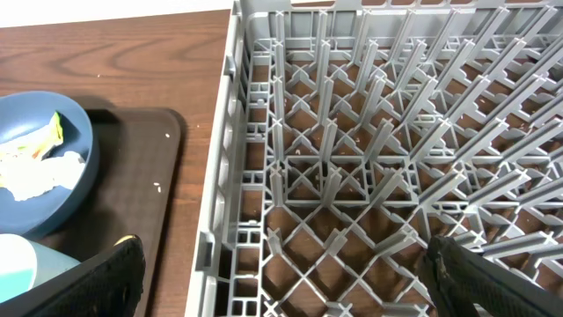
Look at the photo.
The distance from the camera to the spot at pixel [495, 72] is 14.0 inches.
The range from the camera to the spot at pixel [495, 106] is 14.5 inches.
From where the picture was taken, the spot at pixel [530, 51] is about 15.7 inches away.
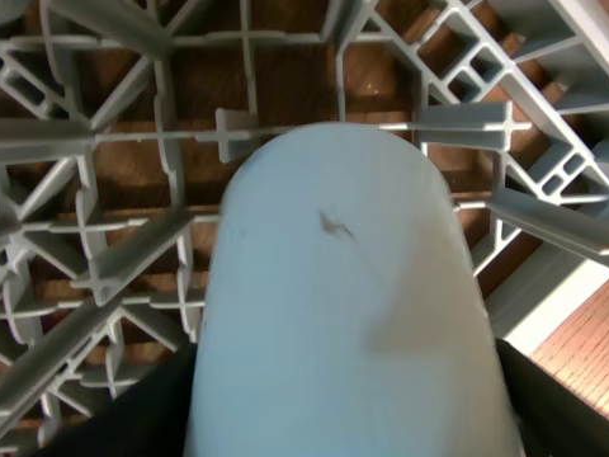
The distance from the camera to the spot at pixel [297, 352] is 2.7 inches.
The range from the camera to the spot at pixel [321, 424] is 2.4 inches.
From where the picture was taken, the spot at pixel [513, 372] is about 3.3 inches away.
